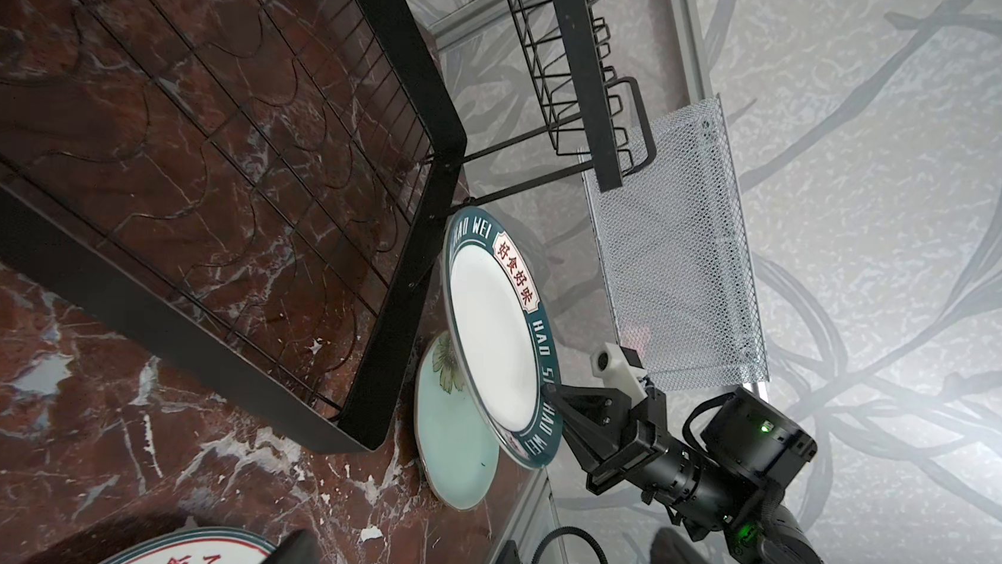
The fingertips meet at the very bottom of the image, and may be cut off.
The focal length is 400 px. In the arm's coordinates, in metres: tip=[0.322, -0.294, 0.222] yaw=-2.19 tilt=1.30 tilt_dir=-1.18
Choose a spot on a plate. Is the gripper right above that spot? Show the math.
Plate: at (495, 311)
Spot straight below the gripper: (54, 557)
Offset right in the picture ~ 0.189 m
Offset up in the picture ~ 0.178 m
Picture right, in the arm's axes = (cos(yaw), sin(yaw)) = (cos(-2.19), sin(-2.19)) = (-0.580, -0.814)
Picture up, in the arm's axes = (-sin(yaw), cos(yaw)) = (0.814, -0.580)
Move = offset right * picture right + offset up * picture up = 0.189 * (-0.580, -0.814) + 0.178 * (0.814, -0.580) = (0.035, -0.257) m
New position = tip + move = (0.322, -0.294) + (0.035, -0.257) = (0.357, -0.551) m
Distance to move = sqrt(0.035**2 + (-0.257)**2) = 0.259 m
Lined up (within 0.02 m)? 0.259 >= 0.02, so no
